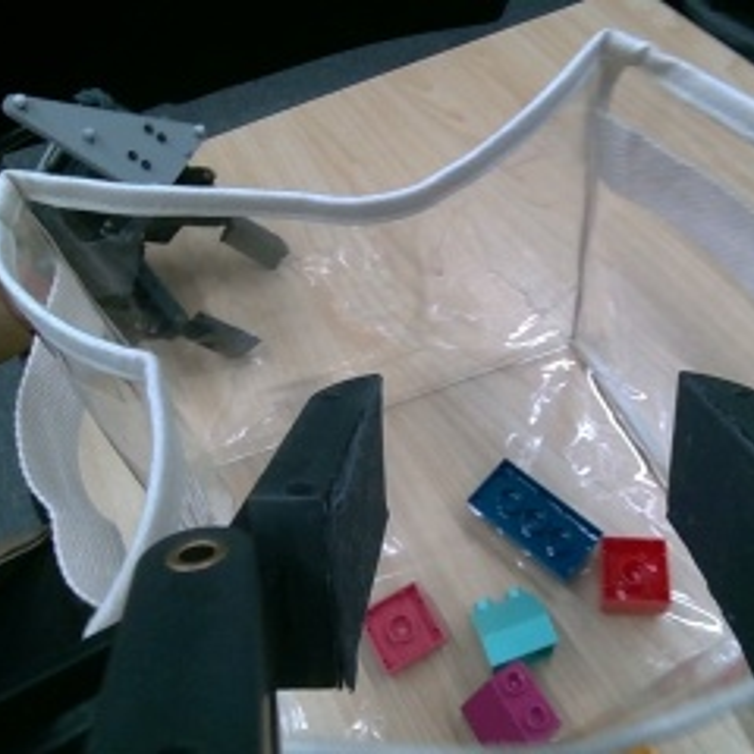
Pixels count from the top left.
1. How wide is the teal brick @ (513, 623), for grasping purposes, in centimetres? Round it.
Approximately 3 cm.
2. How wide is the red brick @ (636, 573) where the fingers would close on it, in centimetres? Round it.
Approximately 3 cm.
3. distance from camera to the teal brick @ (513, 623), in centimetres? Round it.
Estimated at 30 cm.
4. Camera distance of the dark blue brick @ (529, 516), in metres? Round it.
Approximately 0.35 m.
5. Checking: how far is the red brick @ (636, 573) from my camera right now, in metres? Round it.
0.32 m or so.
